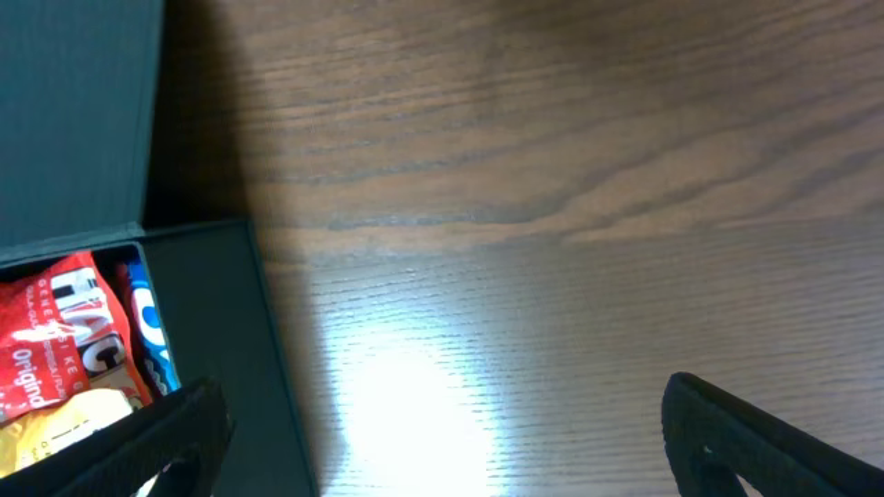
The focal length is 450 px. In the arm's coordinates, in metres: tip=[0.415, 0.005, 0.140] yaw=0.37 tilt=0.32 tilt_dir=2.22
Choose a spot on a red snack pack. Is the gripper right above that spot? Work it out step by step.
Red snack pack: at (65, 344)
Where the gripper would land: (465, 277)
Offset right in the picture: about -0.191 m
Offset up in the picture: about -0.028 m
Picture right, in the arm's axes = (cos(yaw), sin(yaw)) = (cos(0.37), sin(0.37)) = (0.932, 0.362)
Picture up, in the arm's axes = (-sin(yaw), cos(yaw)) = (-0.362, 0.932)
Move = offset right * picture right + offset up * picture up = -0.191 * (0.932, 0.362) + (-0.028) * (-0.362, 0.932) = (-0.168, -0.095) m
Target = tip + move = (0.415, 0.005) + (-0.168, -0.095) = (0.247, -0.090) m
Length of the move = sqrt((-0.168)^2 + (-0.095)^2) = 0.193 m
Lined up (within 0.02 m)? 0.193 >= 0.02, so no
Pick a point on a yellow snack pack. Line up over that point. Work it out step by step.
Yellow snack pack: at (57, 427)
Where the gripper would land: (465, 277)
Offset right in the picture: about -0.183 m
Offset up in the picture: about -0.061 m
Picture right, in the arm's axes = (cos(yaw), sin(yaw)) = (cos(0.37), sin(0.37)) = (0.932, 0.362)
Picture up, in the arm's axes = (-sin(yaw), cos(yaw)) = (-0.362, 0.932)
Move = offset right * picture right + offset up * picture up = -0.183 * (0.932, 0.362) + (-0.061) * (-0.362, 0.932) = (-0.148, -0.123) m
Target = tip + move = (0.415, 0.005) + (-0.148, -0.123) = (0.267, -0.118) m
Length of the move = sqrt((-0.148)^2 + (-0.123)^2) = 0.192 m
Already lined up (within 0.02 m)? 0.192 >= 0.02, so no
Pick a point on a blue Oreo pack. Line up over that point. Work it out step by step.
Blue Oreo pack: at (140, 305)
Where the gripper would land: (465, 277)
Offset right in the picture: about -0.155 m
Offset up in the picture: about -0.009 m
Picture right, in the arm's axes = (cos(yaw), sin(yaw)) = (cos(0.37), sin(0.37)) = (0.932, 0.362)
Picture up, in the arm's axes = (-sin(yaw), cos(yaw)) = (-0.362, 0.932)
Move = offset right * picture right + offset up * picture up = -0.155 * (0.932, 0.362) + (-0.009) * (-0.362, 0.932) = (-0.141, -0.064) m
Target = tip + move = (0.415, 0.005) + (-0.141, -0.064) = (0.274, -0.059) m
Length of the move = sqrt((-0.141)^2 + (-0.064)^2) = 0.155 m
Already lined up (within 0.02 m)? 0.155 >= 0.02, so no
